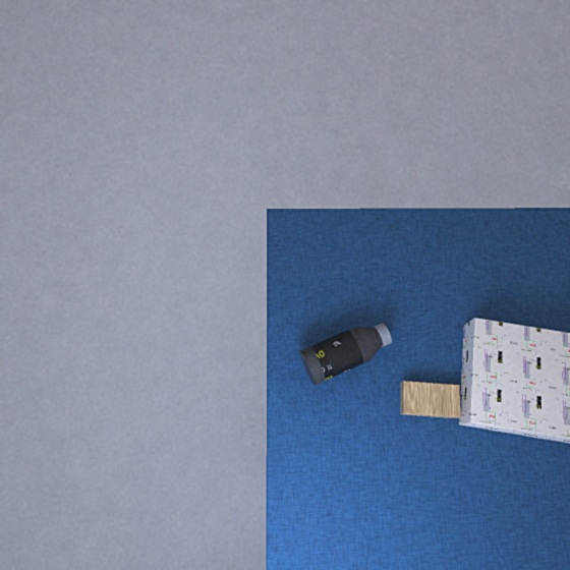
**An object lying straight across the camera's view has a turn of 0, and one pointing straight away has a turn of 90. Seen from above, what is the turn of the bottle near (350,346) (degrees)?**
around 24°

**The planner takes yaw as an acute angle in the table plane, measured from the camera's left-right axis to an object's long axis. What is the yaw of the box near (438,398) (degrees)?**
around 4°

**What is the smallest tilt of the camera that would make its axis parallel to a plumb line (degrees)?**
around 19°

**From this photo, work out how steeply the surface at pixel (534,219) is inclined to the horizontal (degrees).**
around 0°

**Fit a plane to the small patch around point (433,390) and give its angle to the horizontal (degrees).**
around 0°

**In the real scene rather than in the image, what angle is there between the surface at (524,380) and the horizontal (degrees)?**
around 0°

